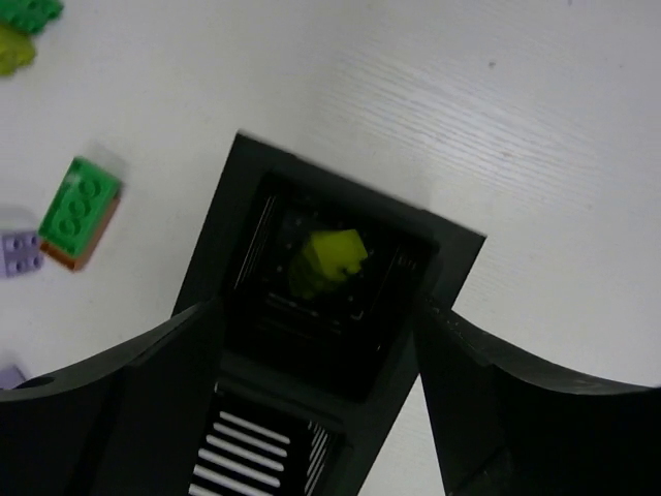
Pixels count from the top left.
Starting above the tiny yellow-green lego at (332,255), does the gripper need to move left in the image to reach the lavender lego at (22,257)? yes
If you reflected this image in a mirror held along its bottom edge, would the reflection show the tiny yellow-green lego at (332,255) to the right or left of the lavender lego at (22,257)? right
